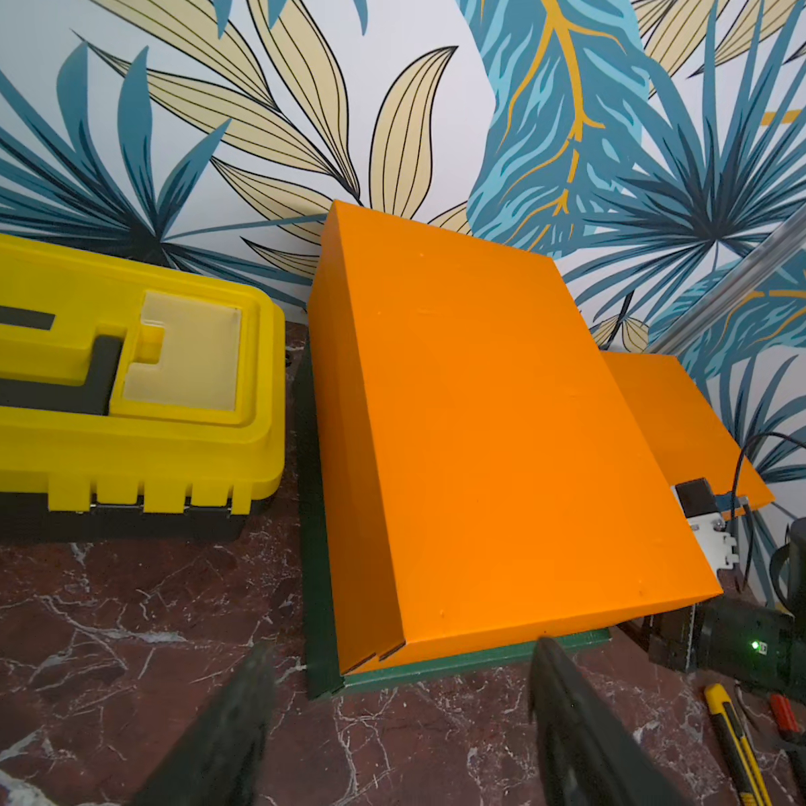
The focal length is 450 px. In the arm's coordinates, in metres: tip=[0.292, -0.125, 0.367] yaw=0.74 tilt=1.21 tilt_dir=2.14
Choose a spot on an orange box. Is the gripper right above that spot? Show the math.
Orange box: at (509, 530)
Going straight down, the gripper lands at: (203, 766)
Error right in the image ≈ 0.126 m
Error up in the image ≈ 0.101 m
Image right, in the arm's axes = (cos(yaw), sin(yaw)) = (cos(0.74), sin(0.74)) = (0.738, 0.674)
Image up, in the arm's axes = (-sin(yaw), cos(yaw)) = (-0.674, 0.738)
Move = error right · image right + error up · image up = 0.126 · (0.738, 0.674) + 0.101 · (-0.674, 0.738) = (0.025, 0.159) m
Goal = tip + move = (0.292, -0.125) + (0.025, 0.159) = (0.317, 0.034) m
Length of the move = √(0.025² + 0.159²) = 0.161 m
Lined up (within 0.02 m)? 0.161 ≥ 0.02, so no
